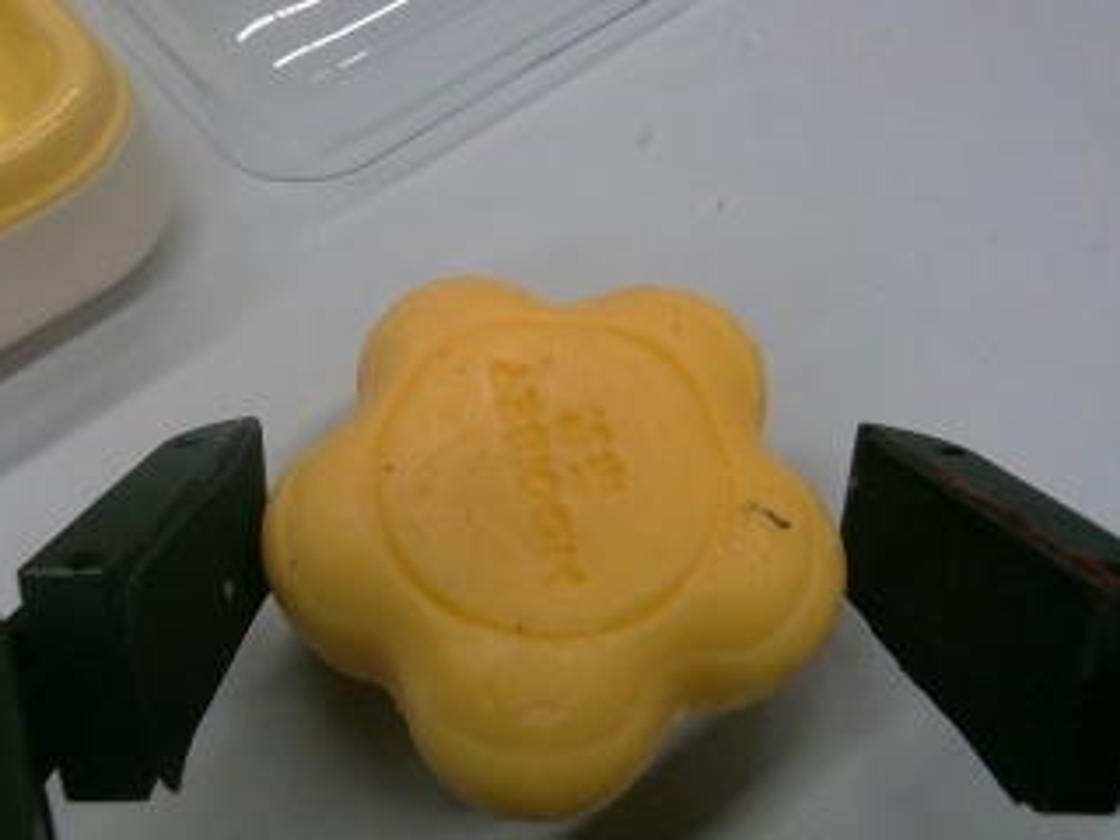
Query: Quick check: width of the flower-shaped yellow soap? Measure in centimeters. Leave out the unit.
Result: 5.9
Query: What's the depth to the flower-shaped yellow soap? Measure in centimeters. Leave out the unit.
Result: 7.6
